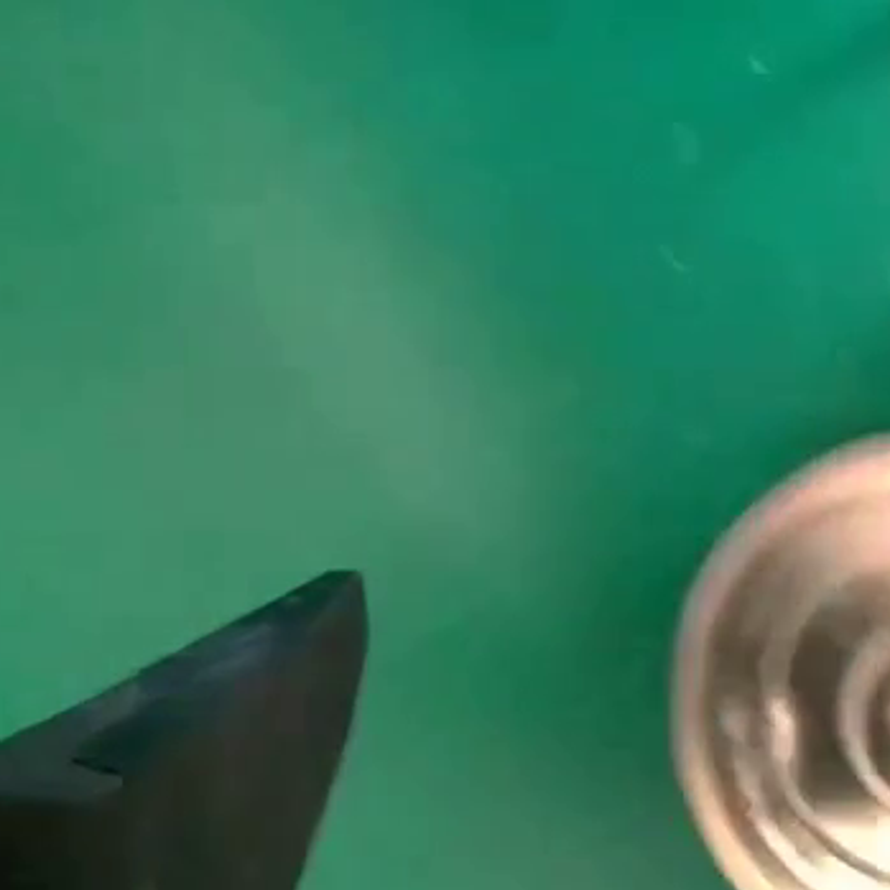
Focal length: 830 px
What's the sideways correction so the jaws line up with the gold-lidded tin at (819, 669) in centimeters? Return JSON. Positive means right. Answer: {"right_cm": 3.1}
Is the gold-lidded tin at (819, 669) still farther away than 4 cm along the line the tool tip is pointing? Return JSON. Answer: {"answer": false}
